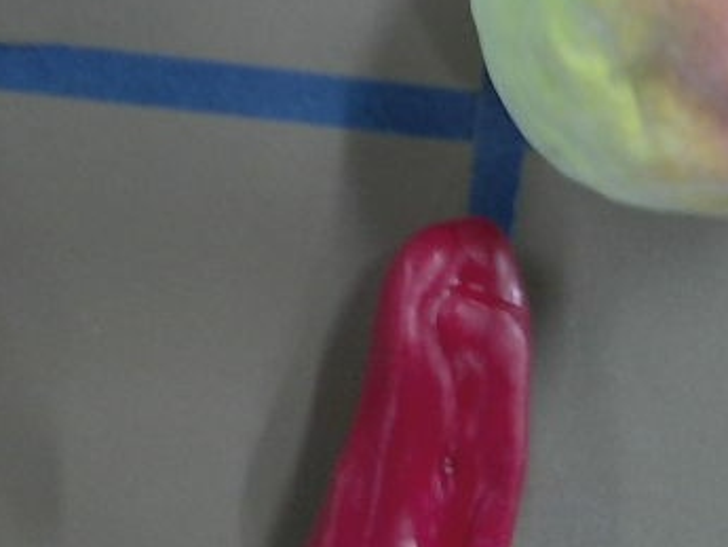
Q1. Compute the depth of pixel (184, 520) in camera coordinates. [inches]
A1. ~8.0 inches

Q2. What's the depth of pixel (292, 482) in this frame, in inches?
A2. ~8.0 inches

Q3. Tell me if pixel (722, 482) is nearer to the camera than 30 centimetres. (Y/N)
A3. Y

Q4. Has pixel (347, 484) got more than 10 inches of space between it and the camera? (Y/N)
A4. N

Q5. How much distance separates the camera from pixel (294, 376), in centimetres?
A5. ~20.0 centimetres

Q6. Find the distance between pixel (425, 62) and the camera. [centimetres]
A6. ~19.3 centimetres

